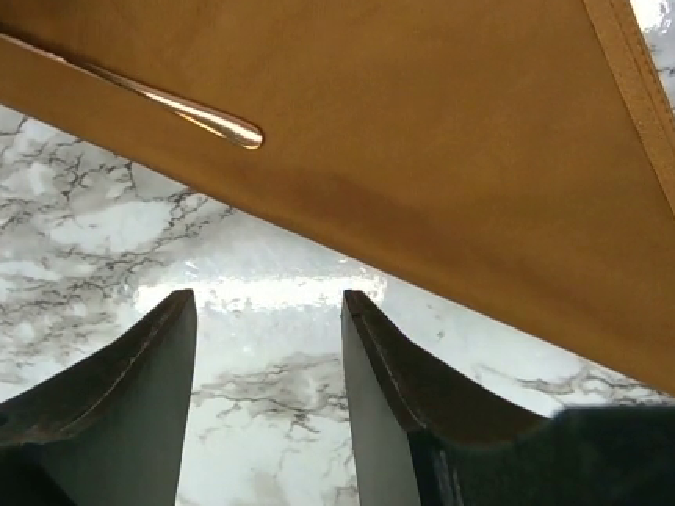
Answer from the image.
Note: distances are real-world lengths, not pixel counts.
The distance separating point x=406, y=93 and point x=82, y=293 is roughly 20.0 cm.
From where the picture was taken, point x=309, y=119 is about 26.3 cm away.
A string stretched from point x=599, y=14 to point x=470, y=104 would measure 5.5 cm.
